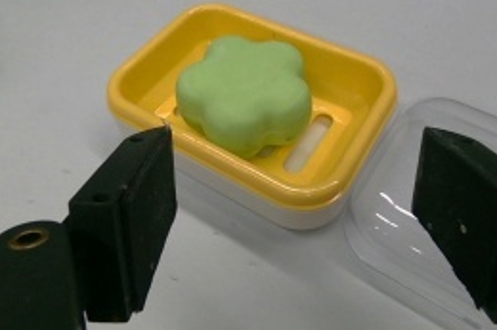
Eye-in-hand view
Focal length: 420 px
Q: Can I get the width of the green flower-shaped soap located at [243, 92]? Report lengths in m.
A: 0.062 m
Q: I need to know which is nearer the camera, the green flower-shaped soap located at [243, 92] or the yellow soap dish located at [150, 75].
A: the green flower-shaped soap
